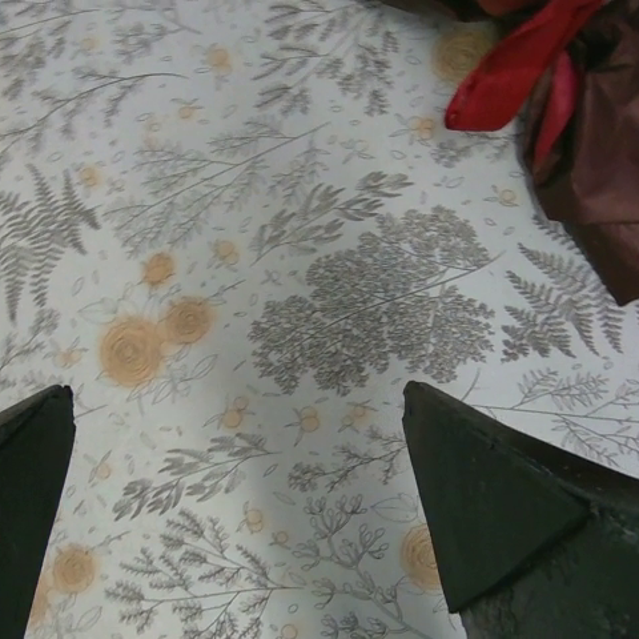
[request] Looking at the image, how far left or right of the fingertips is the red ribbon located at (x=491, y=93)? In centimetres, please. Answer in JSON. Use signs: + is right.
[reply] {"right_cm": 12.7}
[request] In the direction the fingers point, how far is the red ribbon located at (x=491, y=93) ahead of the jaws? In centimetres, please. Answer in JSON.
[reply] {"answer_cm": 19.4}
